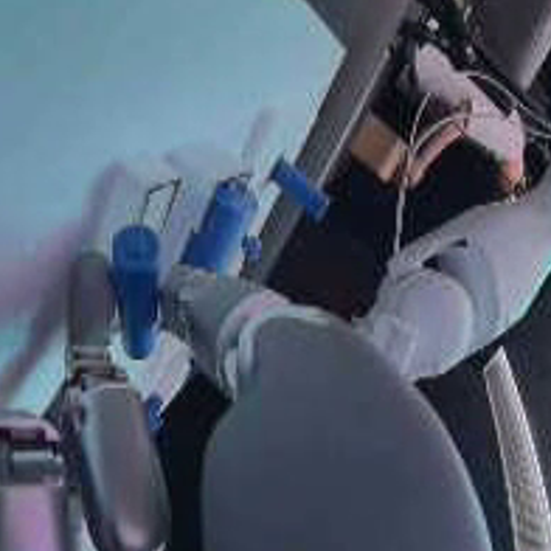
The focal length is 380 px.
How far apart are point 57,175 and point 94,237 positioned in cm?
3.1

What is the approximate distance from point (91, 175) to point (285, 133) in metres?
0.182

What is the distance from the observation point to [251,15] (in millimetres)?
137

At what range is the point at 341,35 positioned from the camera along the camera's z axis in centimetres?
28.5

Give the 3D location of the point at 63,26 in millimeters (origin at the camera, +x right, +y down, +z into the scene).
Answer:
(-39, -43, 65)

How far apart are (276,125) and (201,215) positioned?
0.109 meters

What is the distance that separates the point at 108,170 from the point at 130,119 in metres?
0.013

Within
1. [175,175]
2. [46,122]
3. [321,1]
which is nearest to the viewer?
[46,122]

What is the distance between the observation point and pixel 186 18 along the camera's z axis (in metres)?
0.102

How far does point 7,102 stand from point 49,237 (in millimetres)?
38

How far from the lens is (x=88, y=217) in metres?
0.105

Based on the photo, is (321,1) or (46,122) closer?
(46,122)

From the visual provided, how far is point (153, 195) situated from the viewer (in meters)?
0.109

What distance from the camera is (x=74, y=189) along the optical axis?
0.303 feet

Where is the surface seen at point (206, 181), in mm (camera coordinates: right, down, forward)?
(-23, -27, 132)

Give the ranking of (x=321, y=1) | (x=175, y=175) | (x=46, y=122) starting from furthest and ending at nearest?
(x=321, y=1)
(x=175, y=175)
(x=46, y=122)

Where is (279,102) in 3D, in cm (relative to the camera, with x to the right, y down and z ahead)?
(0.5, -7.9, 21.8)

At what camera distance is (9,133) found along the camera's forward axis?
0.064 meters

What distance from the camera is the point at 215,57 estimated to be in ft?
0.420

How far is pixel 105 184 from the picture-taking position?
10.4 cm

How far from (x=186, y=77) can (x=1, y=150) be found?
0.067m
